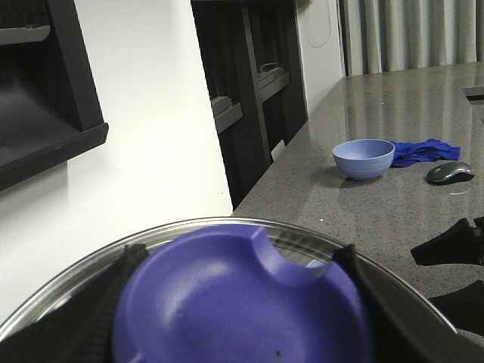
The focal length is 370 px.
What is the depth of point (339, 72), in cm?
249.0
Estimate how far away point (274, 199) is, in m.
0.915
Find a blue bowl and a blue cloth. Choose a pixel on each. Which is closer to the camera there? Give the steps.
Blue bowl: pixel (217, 296), depth ~ 9.6 cm
Blue cloth: pixel (431, 150), depth ~ 97.4 cm
Compare the depths: 9.6 < 97.4
Closer: blue bowl
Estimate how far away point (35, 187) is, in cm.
41.9
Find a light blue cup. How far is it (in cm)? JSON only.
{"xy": [357, 160], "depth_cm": 88.0}
